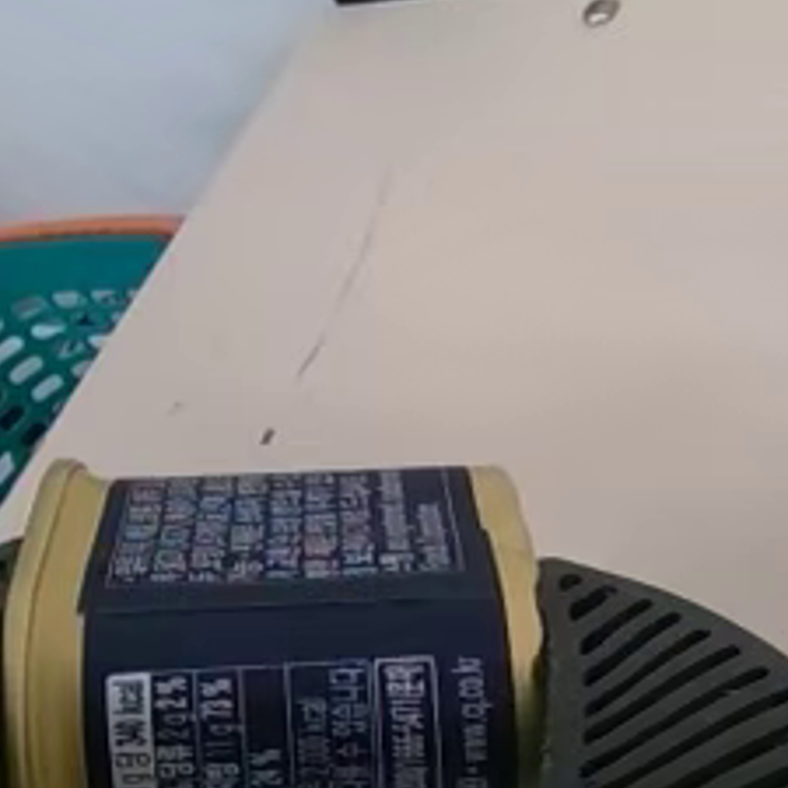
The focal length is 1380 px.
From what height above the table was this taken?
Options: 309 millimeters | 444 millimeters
309 millimeters

